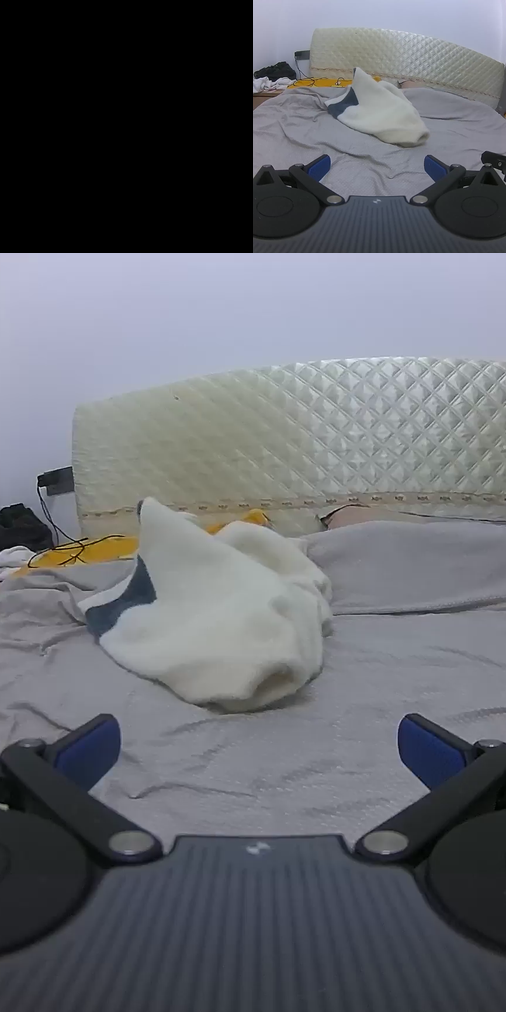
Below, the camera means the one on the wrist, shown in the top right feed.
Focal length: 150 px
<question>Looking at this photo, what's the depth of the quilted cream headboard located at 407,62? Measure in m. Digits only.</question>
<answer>1.138</answer>
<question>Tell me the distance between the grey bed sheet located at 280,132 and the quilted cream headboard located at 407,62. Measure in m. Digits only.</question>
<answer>1.059</answer>
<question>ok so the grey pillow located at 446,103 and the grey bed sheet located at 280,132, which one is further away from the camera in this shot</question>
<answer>grey pillow</answer>
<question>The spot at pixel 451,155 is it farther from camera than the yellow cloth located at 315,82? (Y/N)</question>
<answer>N</answer>
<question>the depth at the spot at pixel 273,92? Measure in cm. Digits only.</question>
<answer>89.4</answer>
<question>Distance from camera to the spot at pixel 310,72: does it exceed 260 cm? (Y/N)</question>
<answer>N</answer>
